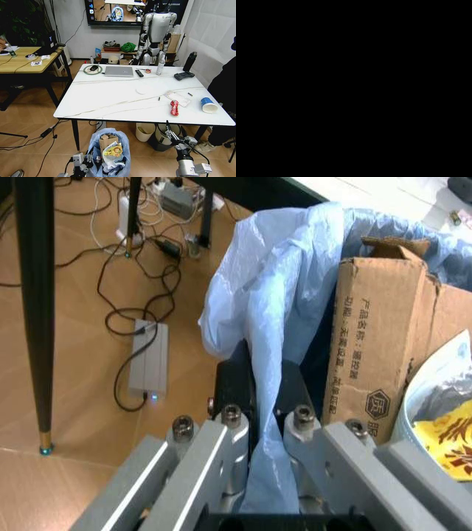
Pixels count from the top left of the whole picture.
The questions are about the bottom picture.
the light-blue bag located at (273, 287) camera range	105 millimeters.
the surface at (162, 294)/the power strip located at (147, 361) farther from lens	The surface at (162, 294).
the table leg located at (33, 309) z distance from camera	424 millimeters.
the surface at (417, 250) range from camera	139 millimeters.
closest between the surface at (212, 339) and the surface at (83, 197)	The surface at (212, 339).
